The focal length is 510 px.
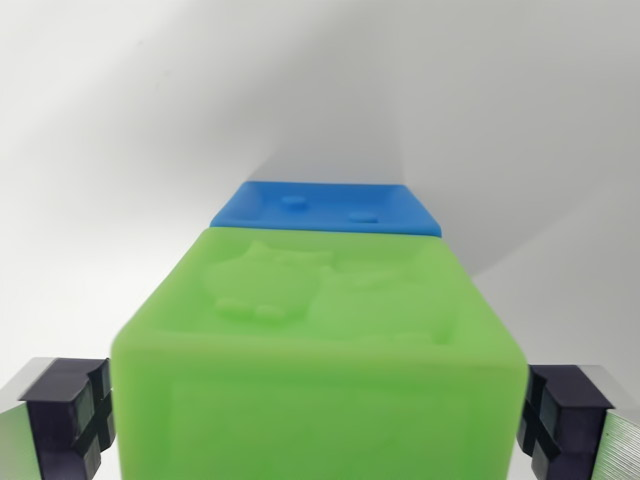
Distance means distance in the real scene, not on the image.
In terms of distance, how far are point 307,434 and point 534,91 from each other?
0.128 meters

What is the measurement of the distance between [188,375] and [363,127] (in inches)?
4.24

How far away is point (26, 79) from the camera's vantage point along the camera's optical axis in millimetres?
156

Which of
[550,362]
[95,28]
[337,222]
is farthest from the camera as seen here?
[550,362]

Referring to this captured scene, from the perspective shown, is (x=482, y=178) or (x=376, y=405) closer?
(x=376, y=405)

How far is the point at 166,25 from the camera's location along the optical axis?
15.1 centimetres

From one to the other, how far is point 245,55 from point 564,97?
0.098 m

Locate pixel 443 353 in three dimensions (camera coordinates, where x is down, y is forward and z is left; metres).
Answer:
(0.016, 0.072, -0.017)

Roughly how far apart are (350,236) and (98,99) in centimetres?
9.9

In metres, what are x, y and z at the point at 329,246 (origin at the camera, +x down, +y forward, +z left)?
(0.001, 0.106, 0.000)

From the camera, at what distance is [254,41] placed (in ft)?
0.498

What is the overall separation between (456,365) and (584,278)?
4.87 inches

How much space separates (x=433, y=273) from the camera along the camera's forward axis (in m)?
0.097

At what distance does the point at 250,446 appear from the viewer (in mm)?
75

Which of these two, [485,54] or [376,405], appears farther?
[485,54]

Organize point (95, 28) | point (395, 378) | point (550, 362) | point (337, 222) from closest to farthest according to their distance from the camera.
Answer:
point (395, 378) < point (337, 222) < point (95, 28) < point (550, 362)

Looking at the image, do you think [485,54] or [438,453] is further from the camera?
[485,54]

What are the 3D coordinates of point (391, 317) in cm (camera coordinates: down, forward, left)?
(1.2, 8.1, -1.0)

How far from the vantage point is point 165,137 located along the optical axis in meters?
0.161

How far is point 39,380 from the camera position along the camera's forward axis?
10.2cm

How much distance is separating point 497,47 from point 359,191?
0.059 m

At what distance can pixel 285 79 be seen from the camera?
0.155 m

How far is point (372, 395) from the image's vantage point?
0.072 m
